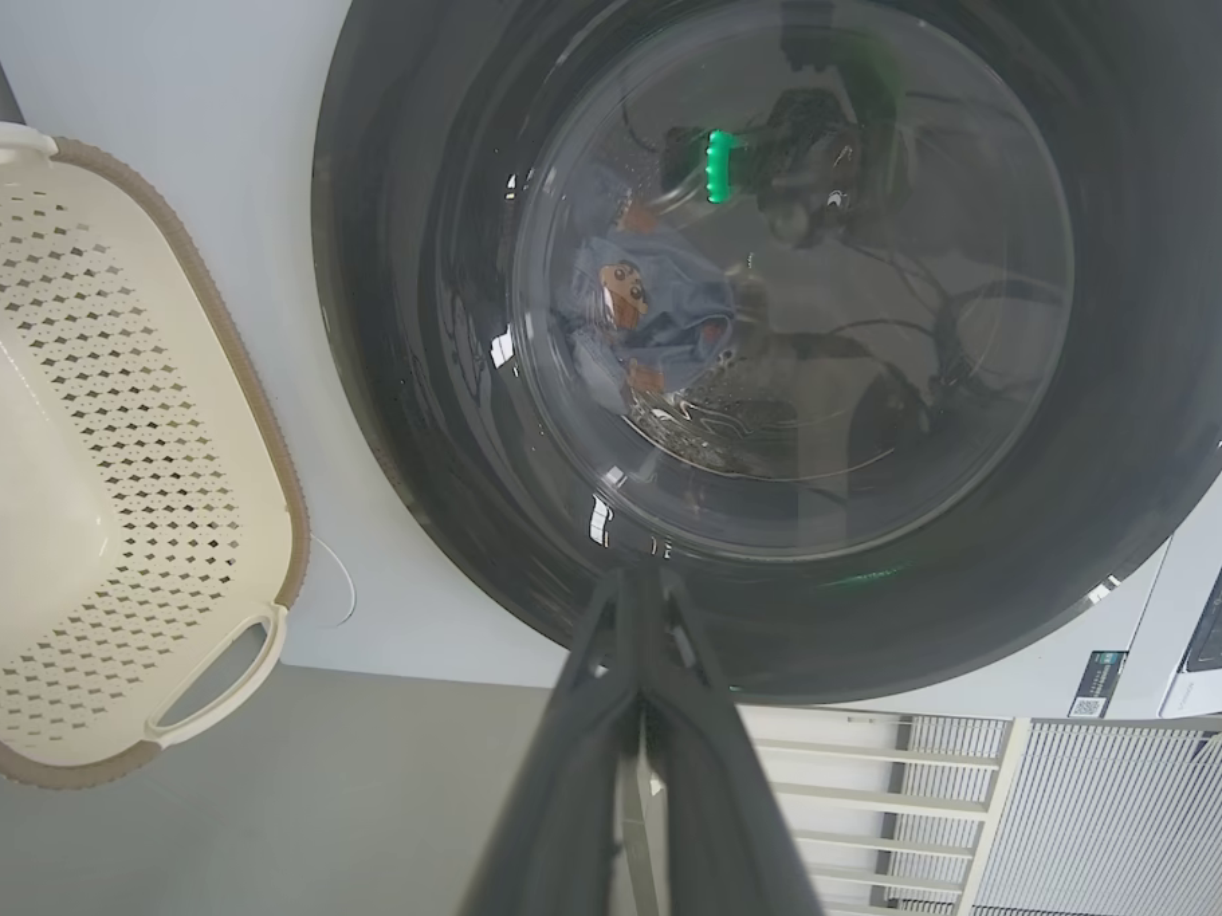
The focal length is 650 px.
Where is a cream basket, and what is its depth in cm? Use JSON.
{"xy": [52, 518], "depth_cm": 39.2}
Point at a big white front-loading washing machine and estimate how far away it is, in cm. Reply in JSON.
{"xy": [1025, 527], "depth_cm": 33.3}
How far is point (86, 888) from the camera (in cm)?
38.4
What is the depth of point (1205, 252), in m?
0.253
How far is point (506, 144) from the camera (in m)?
0.295
